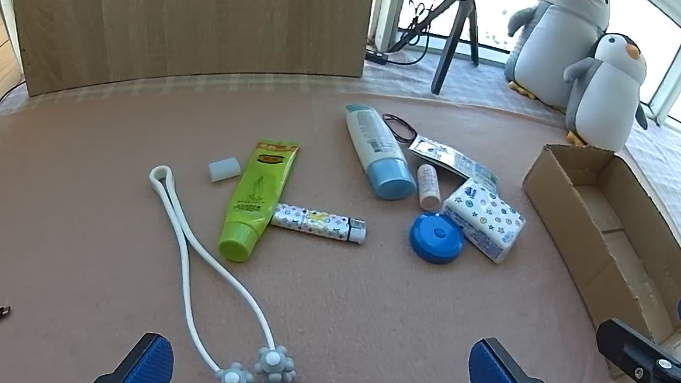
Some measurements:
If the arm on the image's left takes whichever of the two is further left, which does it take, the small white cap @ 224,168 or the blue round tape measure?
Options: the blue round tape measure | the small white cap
the small white cap
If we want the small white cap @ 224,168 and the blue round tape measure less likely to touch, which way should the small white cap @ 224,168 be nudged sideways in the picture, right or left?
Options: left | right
left
